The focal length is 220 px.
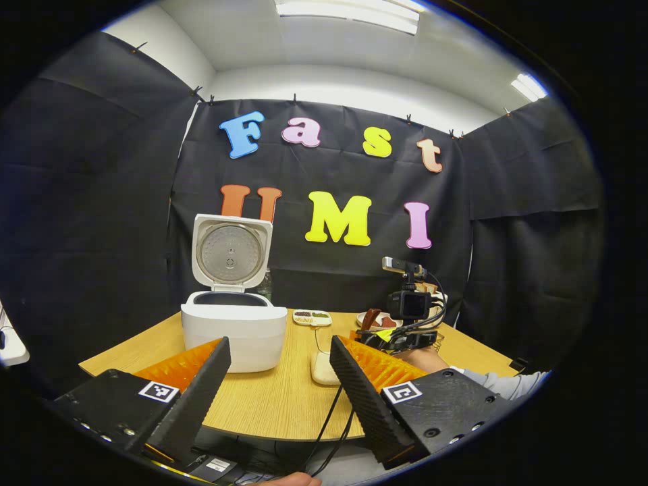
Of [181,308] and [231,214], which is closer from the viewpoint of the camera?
[181,308]

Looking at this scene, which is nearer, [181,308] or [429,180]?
[181,308]

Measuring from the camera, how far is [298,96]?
104.4cm

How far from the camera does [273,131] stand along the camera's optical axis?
3.294 ft

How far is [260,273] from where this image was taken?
0.618m

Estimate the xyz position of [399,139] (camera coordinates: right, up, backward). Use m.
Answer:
(0.481, 0.695, -1.101)

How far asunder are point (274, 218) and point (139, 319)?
0.864 m

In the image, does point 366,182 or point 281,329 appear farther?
point 366,182

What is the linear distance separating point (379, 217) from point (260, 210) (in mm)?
594

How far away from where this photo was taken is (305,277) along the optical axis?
1003 mm

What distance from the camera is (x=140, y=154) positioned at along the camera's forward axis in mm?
605

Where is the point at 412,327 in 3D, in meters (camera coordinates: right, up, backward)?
(0.144, -0.148, -0.296)

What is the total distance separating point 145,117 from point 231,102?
1.866 ft

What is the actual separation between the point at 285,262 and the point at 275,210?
286mm

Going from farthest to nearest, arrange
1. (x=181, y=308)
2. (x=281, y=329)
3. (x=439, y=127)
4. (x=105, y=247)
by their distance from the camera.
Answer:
(x=439, y=127), (x=105, y=247), (x=281, y=329), (x=181, y=308)

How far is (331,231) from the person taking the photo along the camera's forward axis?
1.036 meters

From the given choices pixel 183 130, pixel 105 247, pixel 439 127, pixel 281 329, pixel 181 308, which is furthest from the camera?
pixel 439 127

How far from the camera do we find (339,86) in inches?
43.45

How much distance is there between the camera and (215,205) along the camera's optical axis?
36.97 inches

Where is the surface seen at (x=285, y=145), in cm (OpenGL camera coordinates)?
(-18.3, 58.5, -101.7)

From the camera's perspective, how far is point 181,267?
0.883 metres

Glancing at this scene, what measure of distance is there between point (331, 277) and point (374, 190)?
0.546 meters

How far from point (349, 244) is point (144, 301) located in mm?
1037
